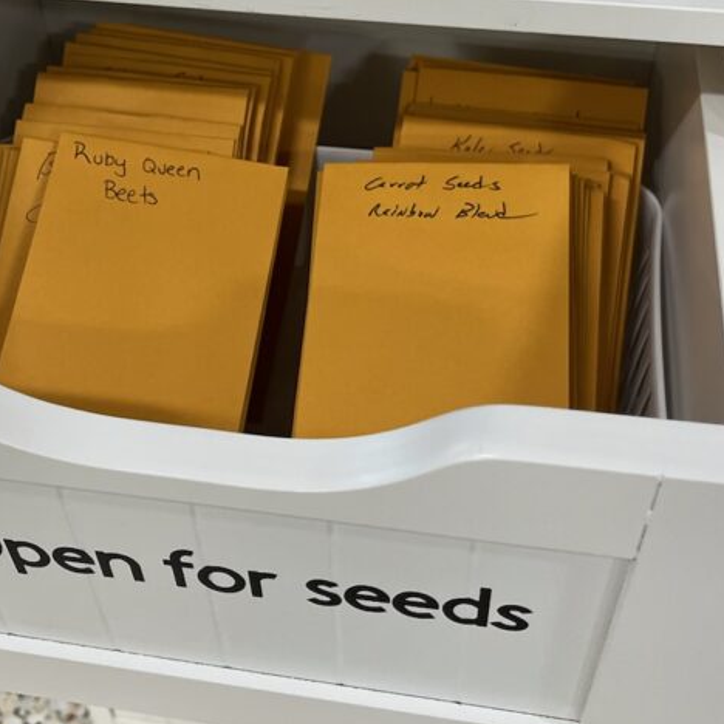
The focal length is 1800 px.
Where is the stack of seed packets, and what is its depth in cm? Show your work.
Pixel: (143, 221)
Opposite edges: (61, 402), (228, 42)
Size in the image = √((228 - 61)² + (402 - 42)²) = 397 px
Actual size ≈ 12.7 cm
Distance = focal length · actual size / size in the image = 1800 · 12.7 / 397 = 57.6 cm
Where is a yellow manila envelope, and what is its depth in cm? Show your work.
Pixel: (146, 283)
Opposite edges: (92, 407), (203, 153)
Size in the image = √((203 - 92)² + (407 - 153)²) = 277 px
Actual size ≈ 8.6 cm
Distance = focal length · actual size / size in the image = 1800 · 8.6 / 277 = 55.9 cm
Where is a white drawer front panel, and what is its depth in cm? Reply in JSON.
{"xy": [239, 588], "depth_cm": 49.6}
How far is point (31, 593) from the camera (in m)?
0.520
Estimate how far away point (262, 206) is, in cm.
57.2
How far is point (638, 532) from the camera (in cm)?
44.3
